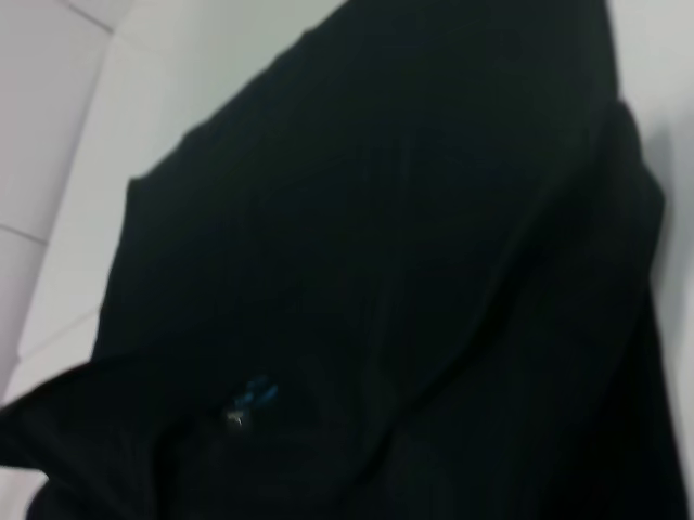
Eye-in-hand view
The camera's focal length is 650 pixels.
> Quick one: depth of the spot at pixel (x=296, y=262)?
Around 0.408 metres.
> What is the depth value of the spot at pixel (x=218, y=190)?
It's about 0.538 metres away.
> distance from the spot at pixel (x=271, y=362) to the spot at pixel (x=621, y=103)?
~0.225 metres
